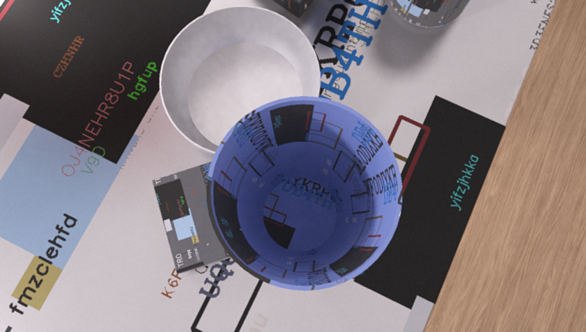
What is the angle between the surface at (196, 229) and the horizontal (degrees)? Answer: 0
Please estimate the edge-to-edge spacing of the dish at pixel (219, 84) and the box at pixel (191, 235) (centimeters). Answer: 0.4
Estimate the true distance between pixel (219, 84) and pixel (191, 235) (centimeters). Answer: 13.3
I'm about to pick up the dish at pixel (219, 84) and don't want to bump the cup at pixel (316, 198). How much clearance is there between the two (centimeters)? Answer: 1.0
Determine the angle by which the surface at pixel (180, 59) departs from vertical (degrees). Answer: 17
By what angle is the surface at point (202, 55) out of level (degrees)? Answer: 54
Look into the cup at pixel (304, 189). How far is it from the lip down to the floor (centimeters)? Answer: 13.7
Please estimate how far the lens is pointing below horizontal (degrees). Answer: 78
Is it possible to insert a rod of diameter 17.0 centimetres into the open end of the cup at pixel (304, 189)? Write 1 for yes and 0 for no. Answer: 0
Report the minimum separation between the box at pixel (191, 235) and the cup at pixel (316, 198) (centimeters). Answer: 1.5
